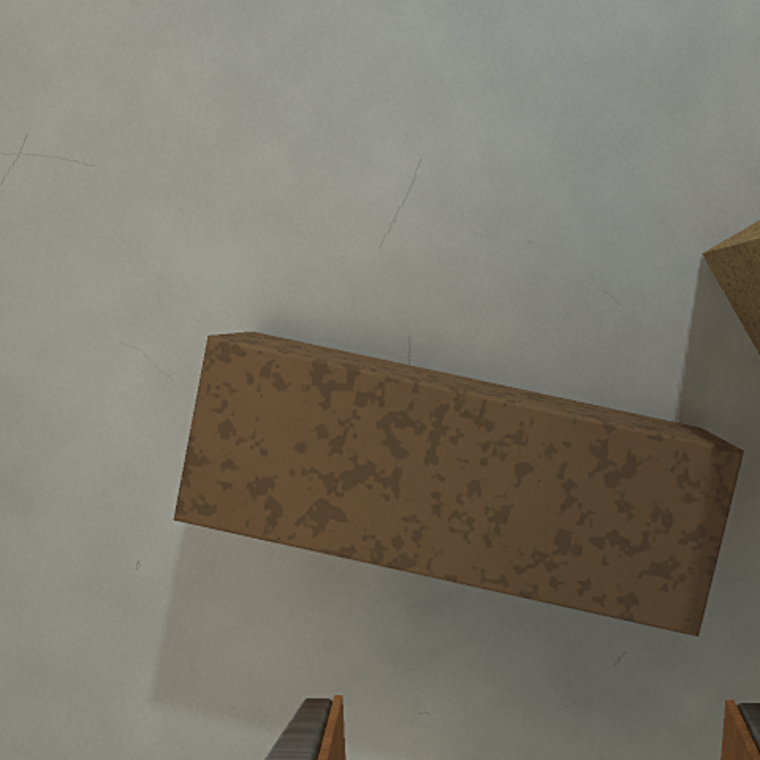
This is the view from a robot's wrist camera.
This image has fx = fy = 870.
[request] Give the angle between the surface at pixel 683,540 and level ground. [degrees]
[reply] 0
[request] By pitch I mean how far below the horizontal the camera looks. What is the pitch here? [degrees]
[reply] 82
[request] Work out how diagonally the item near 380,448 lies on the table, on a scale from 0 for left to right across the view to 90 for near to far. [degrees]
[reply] 12
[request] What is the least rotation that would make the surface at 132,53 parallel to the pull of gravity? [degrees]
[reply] 90
